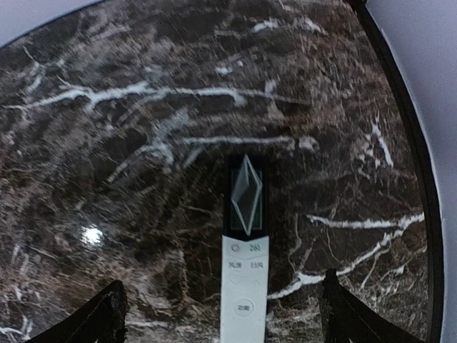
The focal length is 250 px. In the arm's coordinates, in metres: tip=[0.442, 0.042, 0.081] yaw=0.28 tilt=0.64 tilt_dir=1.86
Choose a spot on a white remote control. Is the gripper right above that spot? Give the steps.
White remote control: at (245, 237)
Spot straight below the gripper: (223, 272)
Error right in the picture ≈ 0.014 m
Error up in the picture ≈ 0.022 m
Picture right, in the arm's axes = (cos(yaw), sin(yaw)) = (cos(0.28), sin(0.28)) = (0.961, 0.276)
Picture up, in the arm's axes = (-sin(yaw), cos(yaw)) = (-0.276, 0.961)
Move = error right * picture right + error up * picture up = 0.014 * (0.961, 0.276) + 0.022 * (-0.276, 0.961) = (0.007, 0.025) m
Goal = tip + move = (0.442, 0.042) + (0.007, 0.025) = (0.449, 0.067) m
Length of the move = sqrt(0.007^2 + 0.025^2) = 0.026 m
Lined up (within 0.02 m)? 0.026 >= 0.02, so no
